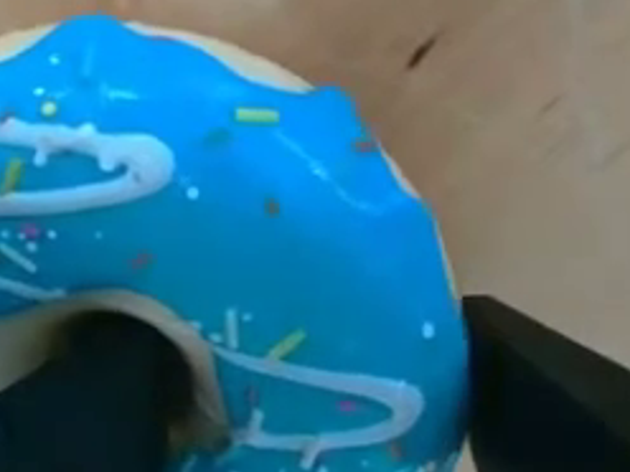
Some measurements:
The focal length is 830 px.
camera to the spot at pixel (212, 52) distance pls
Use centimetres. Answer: 9.0 centimetres
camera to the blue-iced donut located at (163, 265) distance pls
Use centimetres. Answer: 8.5 centimetres
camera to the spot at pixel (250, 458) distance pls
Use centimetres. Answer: 9.5 centimetres
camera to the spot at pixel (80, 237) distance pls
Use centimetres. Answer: 8.4 centimetres
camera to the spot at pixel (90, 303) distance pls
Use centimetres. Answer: 8.8 centimetres
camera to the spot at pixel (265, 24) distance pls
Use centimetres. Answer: 11.2 centimetres
